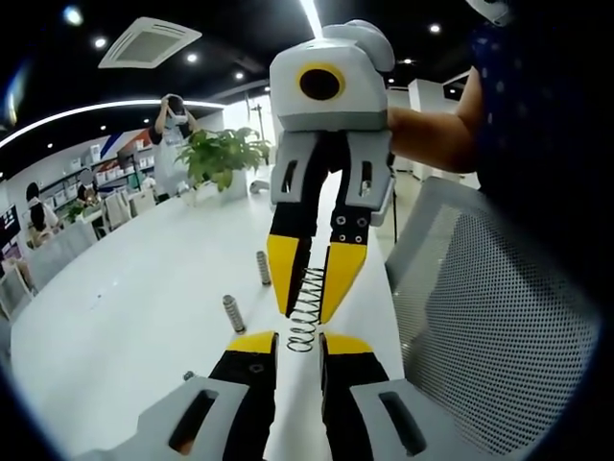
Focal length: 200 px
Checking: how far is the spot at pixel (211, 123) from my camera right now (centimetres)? 491.7 centimetres
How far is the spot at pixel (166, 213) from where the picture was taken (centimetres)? 79.8 centimetres
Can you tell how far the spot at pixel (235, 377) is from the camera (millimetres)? 60 millimetres
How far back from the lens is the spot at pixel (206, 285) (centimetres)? 31.4 centimetres
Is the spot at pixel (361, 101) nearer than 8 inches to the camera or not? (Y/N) Y
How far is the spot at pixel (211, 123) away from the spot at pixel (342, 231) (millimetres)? 6513 millimetres
